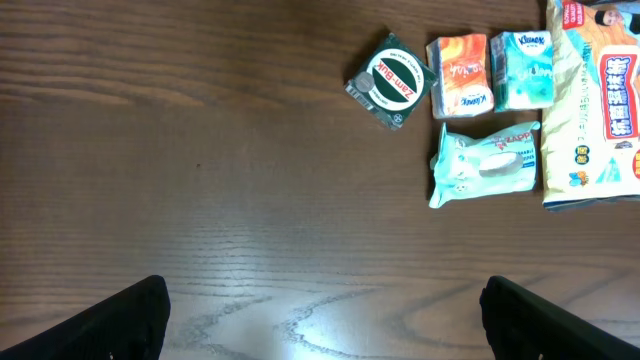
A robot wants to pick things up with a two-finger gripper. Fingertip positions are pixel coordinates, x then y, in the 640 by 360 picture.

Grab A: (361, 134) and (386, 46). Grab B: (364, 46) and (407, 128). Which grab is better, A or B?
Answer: B

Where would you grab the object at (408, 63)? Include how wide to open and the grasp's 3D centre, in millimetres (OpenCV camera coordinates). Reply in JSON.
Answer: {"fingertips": [[446, 125], [448, 34]], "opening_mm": 90, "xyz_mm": [124, -100, 321]}

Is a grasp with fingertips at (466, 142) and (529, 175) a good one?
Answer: No

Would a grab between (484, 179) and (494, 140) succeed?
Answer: No

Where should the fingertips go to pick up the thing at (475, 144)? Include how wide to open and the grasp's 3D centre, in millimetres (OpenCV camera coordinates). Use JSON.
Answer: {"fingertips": [[477, 122], [477, 206]], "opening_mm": 85, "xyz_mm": [157, -16, 329]}

